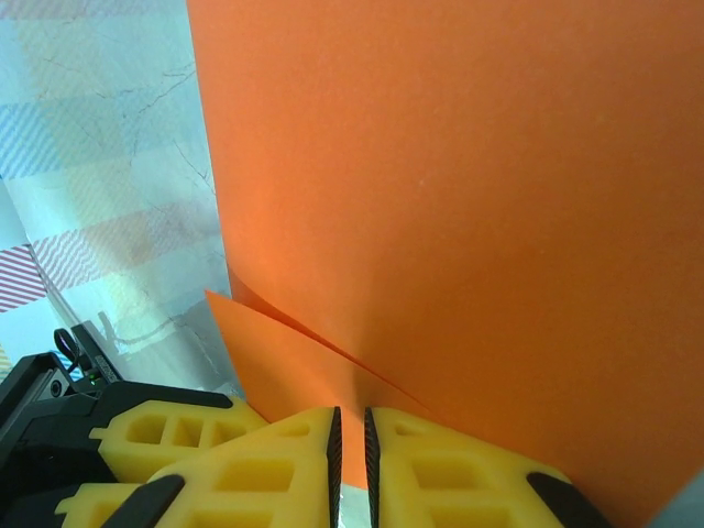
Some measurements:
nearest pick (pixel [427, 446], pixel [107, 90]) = pixel [427, 446]
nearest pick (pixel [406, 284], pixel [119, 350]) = pixel [406, 284]
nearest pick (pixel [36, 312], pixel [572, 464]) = pixel [572, 464]
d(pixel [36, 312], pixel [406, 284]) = 719 mm
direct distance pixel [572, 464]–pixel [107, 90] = 161 mm
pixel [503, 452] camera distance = 68 mm
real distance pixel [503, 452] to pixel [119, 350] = 323 mm
